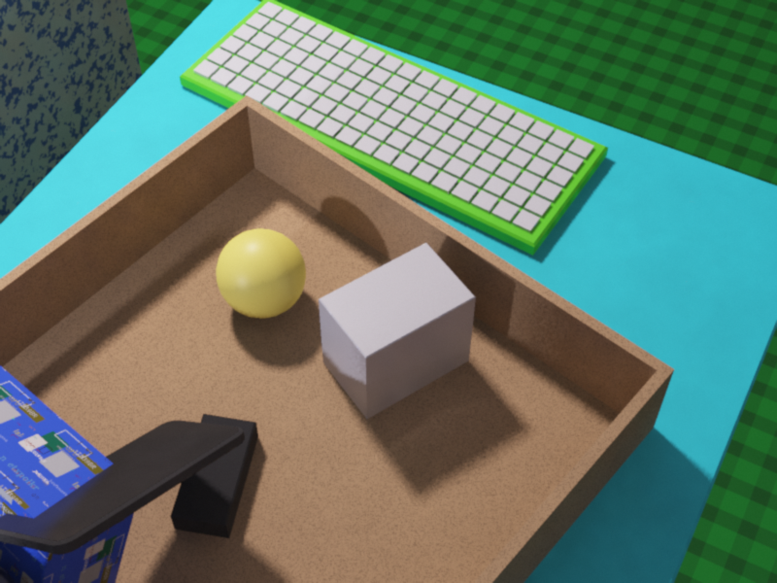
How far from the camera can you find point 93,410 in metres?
0.85

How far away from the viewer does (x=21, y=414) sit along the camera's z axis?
74.6 cm

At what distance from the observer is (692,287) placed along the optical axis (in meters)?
0.93

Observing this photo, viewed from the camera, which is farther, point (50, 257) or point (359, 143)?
point (359, 143)

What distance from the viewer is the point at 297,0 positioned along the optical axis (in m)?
2.38

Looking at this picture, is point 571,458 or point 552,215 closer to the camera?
point 571,458

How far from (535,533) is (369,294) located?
0.662ft

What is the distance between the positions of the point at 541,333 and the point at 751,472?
1.00 metres

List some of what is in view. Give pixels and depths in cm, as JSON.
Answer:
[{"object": "ball", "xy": [260, 273], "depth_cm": 85.3}, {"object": "phone", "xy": [123, 485], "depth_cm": 69.8}]

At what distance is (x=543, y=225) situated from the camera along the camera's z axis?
94.4 centimetres

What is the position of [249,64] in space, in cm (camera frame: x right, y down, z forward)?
(-12.4, -20.2, 105.6)

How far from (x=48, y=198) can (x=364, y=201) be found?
0.27 metres

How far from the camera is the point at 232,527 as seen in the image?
795mm

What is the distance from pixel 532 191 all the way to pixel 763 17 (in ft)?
5.22

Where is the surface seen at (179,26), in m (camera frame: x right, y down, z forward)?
(-0.411, -0.520, 2.329)

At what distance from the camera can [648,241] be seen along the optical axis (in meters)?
0.95

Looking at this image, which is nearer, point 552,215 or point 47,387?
point 47,387

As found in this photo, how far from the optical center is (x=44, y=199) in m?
0.98
